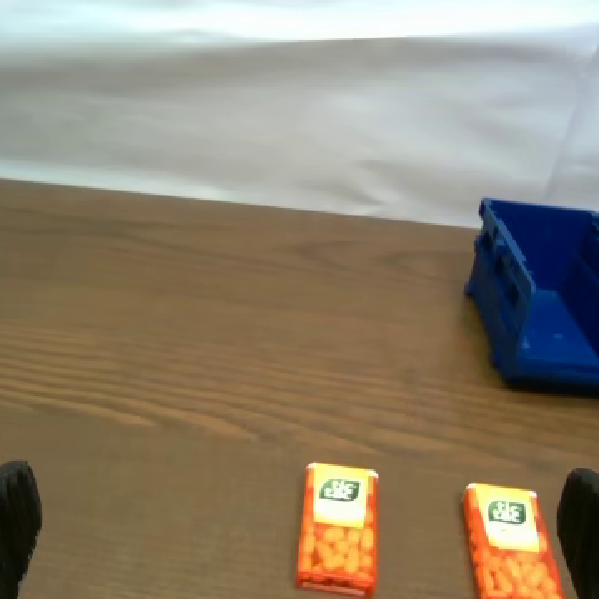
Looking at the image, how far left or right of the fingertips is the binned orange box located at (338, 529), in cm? Right 1.7 centimetres.
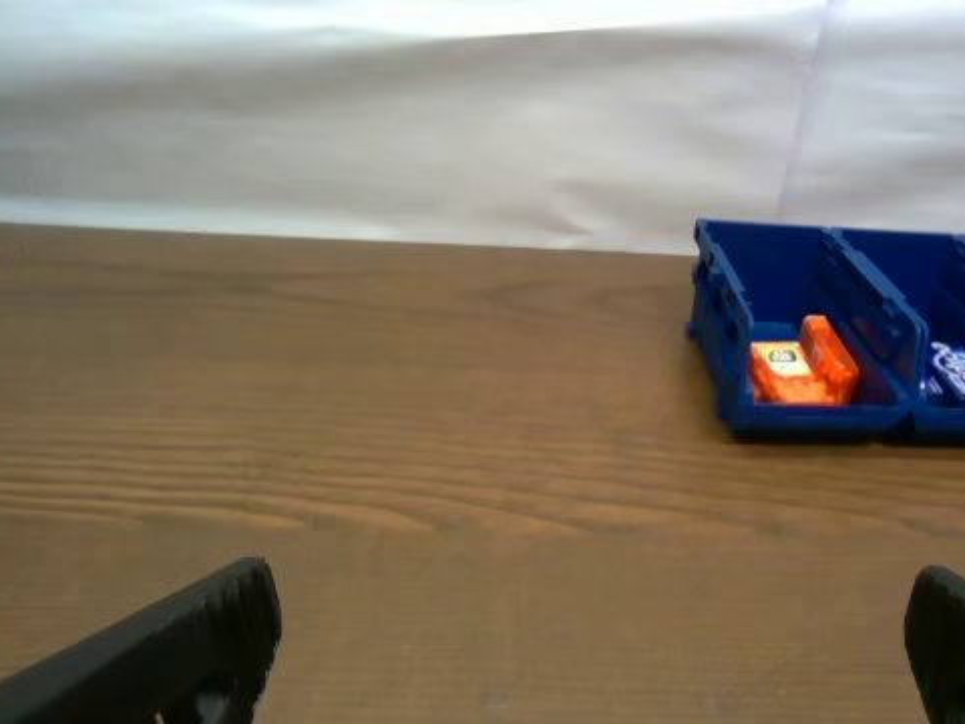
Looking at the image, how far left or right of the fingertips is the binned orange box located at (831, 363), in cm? Right 13.5 centimetres.
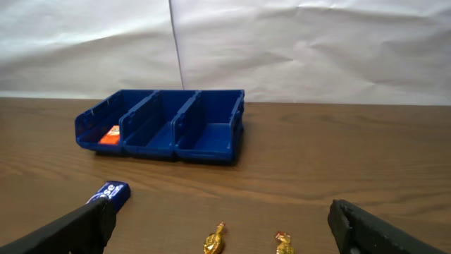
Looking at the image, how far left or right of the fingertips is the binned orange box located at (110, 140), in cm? Left 22.3 centimetres.
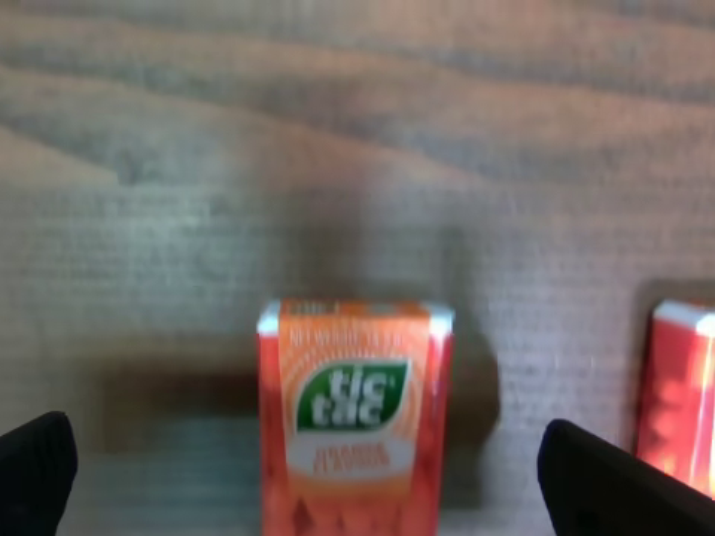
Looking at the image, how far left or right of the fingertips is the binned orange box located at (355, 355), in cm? Right 1.0 centimetres.
